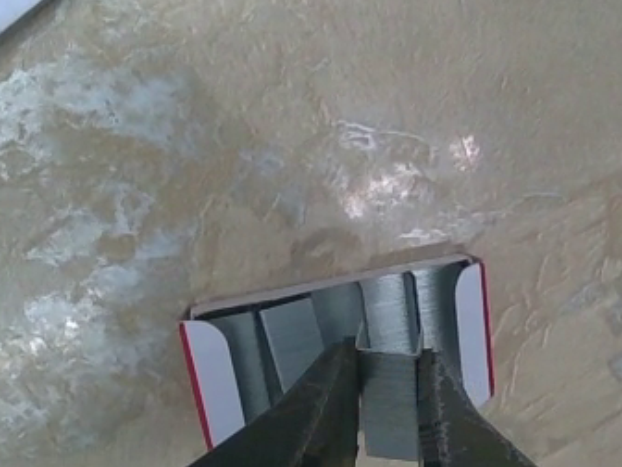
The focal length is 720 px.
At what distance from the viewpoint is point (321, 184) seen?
173mm

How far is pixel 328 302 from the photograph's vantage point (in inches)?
6.88

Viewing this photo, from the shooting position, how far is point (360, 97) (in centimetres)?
16.8

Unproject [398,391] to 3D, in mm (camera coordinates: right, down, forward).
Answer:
(19, 33, 151)

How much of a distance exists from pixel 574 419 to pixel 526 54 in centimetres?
10.4

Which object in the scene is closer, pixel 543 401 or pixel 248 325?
pixel 248 325

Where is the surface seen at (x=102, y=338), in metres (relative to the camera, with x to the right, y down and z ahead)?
(-0.048, 0.024, 0.177)

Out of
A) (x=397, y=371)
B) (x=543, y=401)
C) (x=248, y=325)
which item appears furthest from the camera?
(x=543, y=401)

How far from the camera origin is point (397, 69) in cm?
16.7

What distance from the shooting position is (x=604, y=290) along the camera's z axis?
189 mm

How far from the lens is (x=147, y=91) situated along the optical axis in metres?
0.163

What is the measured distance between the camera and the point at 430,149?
0.568ft

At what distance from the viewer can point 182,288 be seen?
176 millimetres

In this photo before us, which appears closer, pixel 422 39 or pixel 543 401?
pixel 422 39

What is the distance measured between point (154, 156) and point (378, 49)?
5.6cm

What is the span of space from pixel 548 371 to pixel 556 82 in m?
0.079

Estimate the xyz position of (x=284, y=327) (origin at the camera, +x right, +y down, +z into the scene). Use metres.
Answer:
(-0.006, 0.022, 0.173)

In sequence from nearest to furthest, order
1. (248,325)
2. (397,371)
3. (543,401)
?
(397,371), (248,325), (543,401)

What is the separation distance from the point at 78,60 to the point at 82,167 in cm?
2.3

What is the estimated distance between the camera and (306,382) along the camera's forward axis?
0.395ft

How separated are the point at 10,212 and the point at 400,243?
0.287 feet

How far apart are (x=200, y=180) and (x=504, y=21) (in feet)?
0.262
